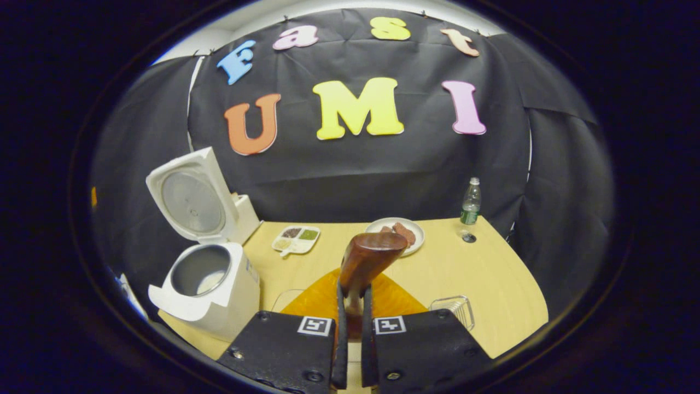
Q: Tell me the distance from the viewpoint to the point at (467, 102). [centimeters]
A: The depth is 53.3 cm.
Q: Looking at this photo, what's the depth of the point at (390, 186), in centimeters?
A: The camera is 72.0 cm from the point at (390, 186).
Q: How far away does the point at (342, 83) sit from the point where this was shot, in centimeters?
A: The camera is 58.6 cm from the point at (342, 83).
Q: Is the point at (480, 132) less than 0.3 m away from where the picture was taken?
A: no
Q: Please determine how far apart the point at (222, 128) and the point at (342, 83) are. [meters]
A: Around 0.623 m, point to point.
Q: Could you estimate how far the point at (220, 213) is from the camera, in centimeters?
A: About 30.2 cm.
